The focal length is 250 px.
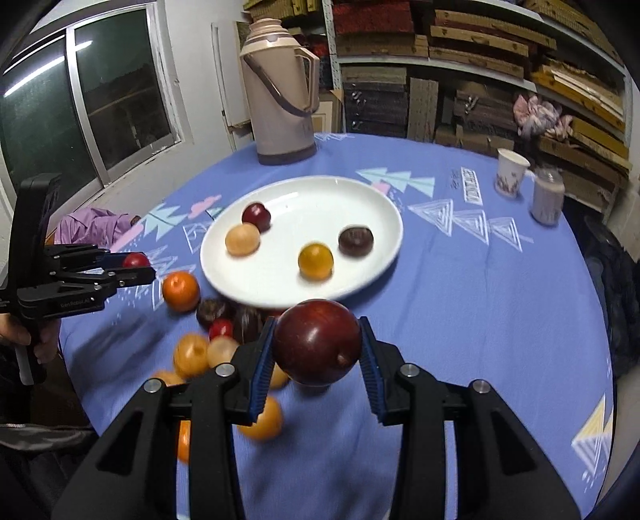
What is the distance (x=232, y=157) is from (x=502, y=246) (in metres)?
0.694

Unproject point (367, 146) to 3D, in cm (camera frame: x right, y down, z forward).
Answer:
(13.4, -30.7, 58.3)

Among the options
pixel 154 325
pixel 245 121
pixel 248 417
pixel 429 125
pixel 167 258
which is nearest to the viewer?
pixel 248 417

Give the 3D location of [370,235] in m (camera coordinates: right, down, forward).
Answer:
(0.063, -0.032, 0.281)

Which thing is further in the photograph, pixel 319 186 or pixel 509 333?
pixel 319 186

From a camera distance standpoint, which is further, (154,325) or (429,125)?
(429,125)

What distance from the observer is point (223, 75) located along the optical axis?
1175 mm

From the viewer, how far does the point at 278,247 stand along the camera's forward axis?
12.51 inches

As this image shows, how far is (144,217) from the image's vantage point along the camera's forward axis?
1.445ft

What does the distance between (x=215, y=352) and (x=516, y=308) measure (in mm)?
311

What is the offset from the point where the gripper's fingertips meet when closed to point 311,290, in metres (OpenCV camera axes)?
(-0.006, -0.008, 0.129)

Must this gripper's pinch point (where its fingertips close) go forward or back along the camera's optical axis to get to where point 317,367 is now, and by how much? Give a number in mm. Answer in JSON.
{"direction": "back", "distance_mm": 38}

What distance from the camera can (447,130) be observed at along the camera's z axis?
3.855ft

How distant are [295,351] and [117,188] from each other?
4.670ft

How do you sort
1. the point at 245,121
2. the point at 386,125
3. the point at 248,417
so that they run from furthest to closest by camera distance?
the point at 245,121, the point at 386,125, the point at 248,417

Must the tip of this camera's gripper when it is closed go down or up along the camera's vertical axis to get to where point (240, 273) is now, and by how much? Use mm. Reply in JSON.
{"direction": "up", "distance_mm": 25}

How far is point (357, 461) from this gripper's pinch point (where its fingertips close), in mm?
116

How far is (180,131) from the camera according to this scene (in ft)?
3.974

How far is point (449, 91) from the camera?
3.128ft

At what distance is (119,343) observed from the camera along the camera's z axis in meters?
0.229

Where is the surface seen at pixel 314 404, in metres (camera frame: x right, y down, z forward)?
(-0.001, 0.115, 0.178)

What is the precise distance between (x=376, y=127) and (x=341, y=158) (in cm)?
99.0

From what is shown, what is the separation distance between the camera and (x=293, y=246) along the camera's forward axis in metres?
0.316

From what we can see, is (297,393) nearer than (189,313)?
Yes

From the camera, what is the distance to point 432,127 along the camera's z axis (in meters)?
1.131

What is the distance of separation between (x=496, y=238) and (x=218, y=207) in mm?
482

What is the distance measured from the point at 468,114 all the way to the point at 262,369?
1454 mm
